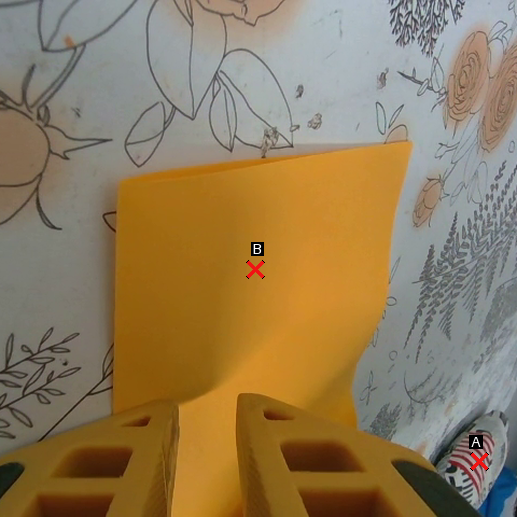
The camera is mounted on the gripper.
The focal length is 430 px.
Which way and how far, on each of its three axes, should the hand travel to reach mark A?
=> right 219 millimetres, then down 214 millimetres, then forward 163 millimetres
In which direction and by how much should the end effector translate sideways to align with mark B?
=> right 11 millimetres
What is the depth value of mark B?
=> roughly 92 millimetres
